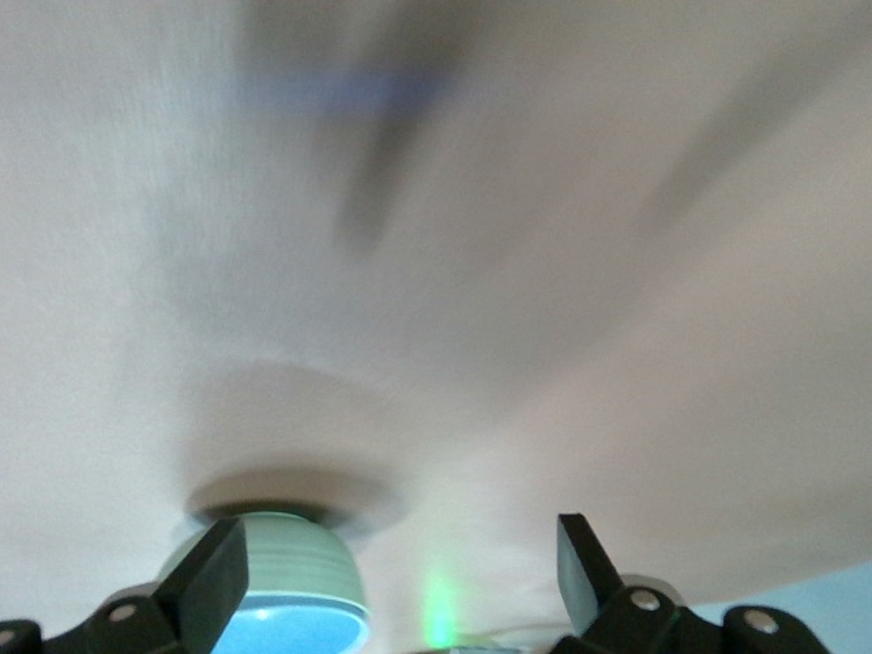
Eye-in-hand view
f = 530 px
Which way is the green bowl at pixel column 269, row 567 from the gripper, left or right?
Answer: Left.
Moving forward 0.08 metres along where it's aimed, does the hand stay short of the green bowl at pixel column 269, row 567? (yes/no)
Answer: Yes.
